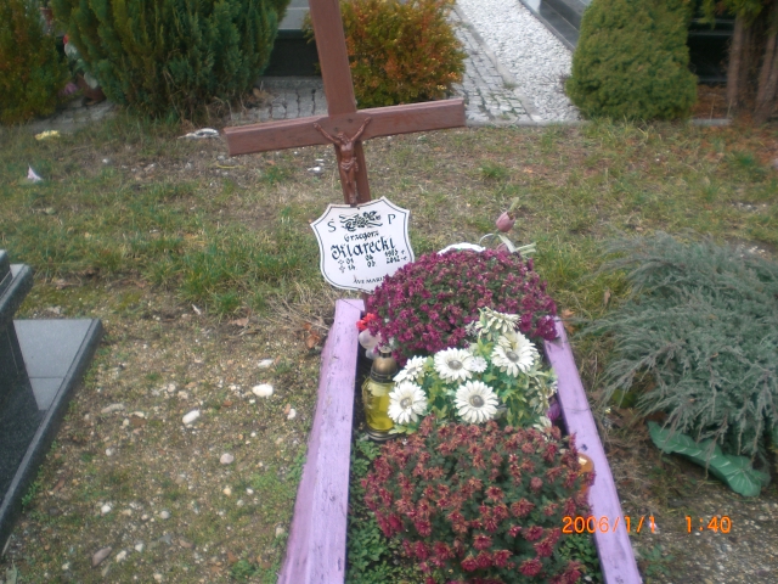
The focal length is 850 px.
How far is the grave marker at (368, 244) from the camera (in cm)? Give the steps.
Opposite edges: (310, 226), (408, 226)
Real size parallel to the image plane ≈ 31.5 cm
Size in the image = 408 − 310 = 98 px
Depth = focal length × real size ÷ size in the image = 850 × 31.5 ÷ 98 = 273.2 cm
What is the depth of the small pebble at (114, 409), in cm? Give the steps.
Opposite edges: (101, 411), (124, 406)
Real size parallel to the image plane ≈ 7.0 cm
Size in the image = √((124 − 101)² + (411 − 406)²) = 24 px
Depth = focal length × real size ÷ size in the image = 850 × 7.0 ÷ 24 = 247.9 cm
